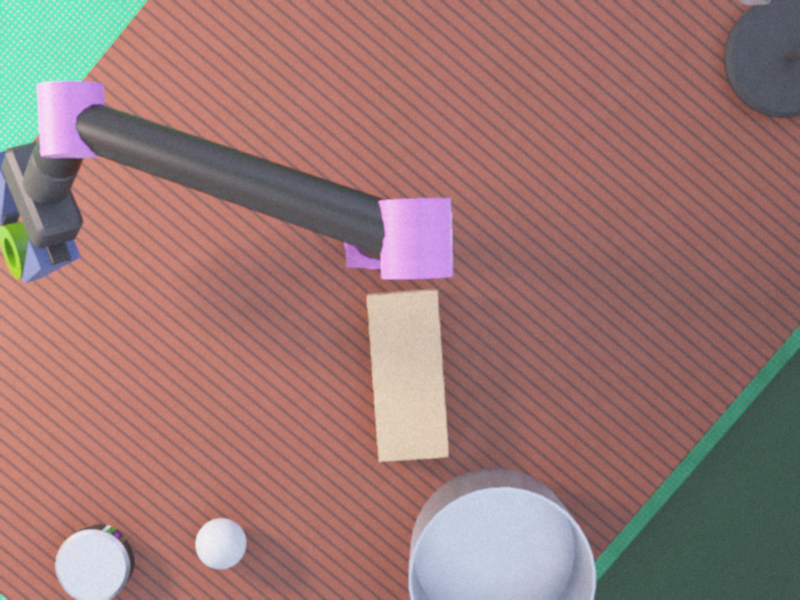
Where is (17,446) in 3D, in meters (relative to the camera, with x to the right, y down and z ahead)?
(-0.445, 0.171, 1.316)

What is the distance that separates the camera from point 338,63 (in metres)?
1.289

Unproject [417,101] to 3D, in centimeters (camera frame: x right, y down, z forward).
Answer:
(2.0, -22.7, 129.2)

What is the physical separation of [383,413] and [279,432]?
13.2cm

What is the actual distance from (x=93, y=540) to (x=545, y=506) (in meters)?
0.520

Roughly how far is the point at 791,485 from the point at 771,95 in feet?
1.980

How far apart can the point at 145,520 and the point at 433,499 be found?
13.33 inches

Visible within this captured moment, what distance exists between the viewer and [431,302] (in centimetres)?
126.4

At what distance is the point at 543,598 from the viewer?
1.320m

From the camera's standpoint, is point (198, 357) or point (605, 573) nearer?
point (198, 357)

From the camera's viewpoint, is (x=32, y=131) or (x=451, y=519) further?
(x=32, y=131)

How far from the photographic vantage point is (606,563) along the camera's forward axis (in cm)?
196.8

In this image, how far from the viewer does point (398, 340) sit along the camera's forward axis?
126.7cm

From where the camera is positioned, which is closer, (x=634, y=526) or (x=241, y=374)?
(x=241, y=374)

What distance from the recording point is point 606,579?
1.938 m

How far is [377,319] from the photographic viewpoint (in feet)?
4.151

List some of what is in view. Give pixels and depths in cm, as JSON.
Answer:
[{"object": "box", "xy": [407, 375], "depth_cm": 126.9}]

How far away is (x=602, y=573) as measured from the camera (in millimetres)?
1969
